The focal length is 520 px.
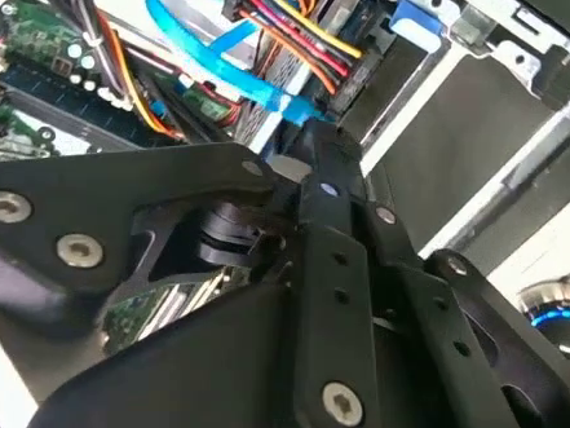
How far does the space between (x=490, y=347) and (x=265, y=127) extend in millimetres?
120

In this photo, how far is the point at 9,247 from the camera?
2.62 inches

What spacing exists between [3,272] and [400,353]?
62mm

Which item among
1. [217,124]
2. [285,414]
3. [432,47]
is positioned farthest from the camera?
[217,124]

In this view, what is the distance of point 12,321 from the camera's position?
69 mm

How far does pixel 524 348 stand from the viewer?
0.10 m

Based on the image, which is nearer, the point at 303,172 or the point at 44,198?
the point at 44,198

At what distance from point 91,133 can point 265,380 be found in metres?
0.29

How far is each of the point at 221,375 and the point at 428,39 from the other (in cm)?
12.9

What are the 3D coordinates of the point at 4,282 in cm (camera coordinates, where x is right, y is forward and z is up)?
(-3.6, 6.6, -0.9)

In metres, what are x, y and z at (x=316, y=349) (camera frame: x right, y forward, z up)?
(0.004, 0.070, -0.018)

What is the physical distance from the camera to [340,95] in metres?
0.17

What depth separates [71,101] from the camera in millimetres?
310

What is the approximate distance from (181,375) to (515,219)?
0.16 meters

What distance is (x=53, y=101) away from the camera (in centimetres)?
30.3

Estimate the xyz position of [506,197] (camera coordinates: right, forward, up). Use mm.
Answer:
(81, 186, 6)

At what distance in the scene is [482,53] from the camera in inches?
6.51

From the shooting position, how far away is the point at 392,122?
18.5 cm

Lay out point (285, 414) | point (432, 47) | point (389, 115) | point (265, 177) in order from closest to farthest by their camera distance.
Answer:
point (285, 414), point (265, 177), point (432, 47), point (389, 115)

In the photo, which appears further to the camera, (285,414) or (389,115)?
(389,115)

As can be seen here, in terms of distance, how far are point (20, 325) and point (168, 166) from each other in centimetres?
4.0

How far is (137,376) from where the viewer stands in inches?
2.51

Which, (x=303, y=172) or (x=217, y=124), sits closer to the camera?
(x=303, y=172)
